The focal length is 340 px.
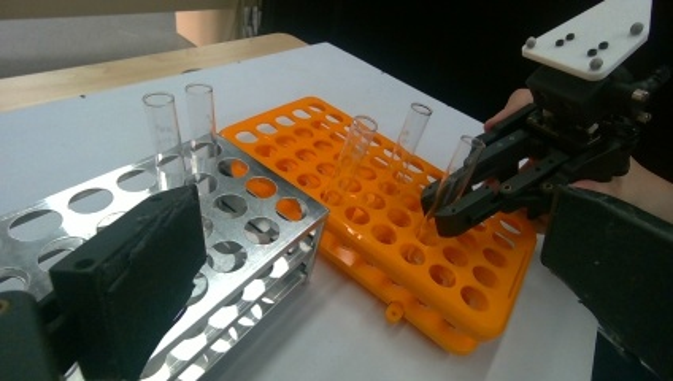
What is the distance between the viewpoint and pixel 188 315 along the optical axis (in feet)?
0.45

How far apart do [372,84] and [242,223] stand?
1.312ft

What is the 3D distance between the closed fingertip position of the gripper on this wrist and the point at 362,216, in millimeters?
131

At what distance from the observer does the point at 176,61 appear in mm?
488

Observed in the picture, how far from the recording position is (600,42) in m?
0.18

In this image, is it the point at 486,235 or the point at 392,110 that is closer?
the point at 486,235

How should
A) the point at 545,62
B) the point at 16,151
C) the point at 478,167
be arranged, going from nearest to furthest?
the point at 545,62, the point at 478,167, the point at 16,151

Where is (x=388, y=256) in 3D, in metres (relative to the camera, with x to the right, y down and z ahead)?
(0.034, 0.042, 0.216)

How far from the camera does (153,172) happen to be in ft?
0.63

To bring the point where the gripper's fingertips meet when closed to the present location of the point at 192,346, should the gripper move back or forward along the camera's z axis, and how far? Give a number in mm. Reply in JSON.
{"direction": "forward", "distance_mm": 44}

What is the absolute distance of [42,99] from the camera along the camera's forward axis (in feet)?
1.19

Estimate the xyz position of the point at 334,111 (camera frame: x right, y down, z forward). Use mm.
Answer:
(0, -77, 338)

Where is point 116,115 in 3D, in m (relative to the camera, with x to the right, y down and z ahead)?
(-0.215, -0.074, 0.337)

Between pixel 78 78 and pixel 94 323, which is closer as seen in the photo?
pixel 94 323

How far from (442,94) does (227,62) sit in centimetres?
84.1

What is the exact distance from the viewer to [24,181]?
0.25 m

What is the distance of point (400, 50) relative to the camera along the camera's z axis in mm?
1210

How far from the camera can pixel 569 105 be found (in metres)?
0.20

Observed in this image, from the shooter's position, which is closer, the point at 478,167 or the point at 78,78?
the point at 478,167

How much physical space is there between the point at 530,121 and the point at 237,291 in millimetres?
217

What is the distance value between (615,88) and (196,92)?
22.9 cm

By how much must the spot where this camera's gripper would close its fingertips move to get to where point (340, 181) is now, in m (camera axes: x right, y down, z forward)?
(-0.007, -0.012, 0.118)

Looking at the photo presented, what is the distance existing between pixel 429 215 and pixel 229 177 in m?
0.13

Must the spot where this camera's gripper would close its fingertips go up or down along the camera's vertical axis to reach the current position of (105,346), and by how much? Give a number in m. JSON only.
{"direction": "down", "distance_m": 0.020}

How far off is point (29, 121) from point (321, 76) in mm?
339

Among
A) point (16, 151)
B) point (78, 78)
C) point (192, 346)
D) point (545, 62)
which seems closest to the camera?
point (192, 346)

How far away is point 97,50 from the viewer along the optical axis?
1768 millimetres
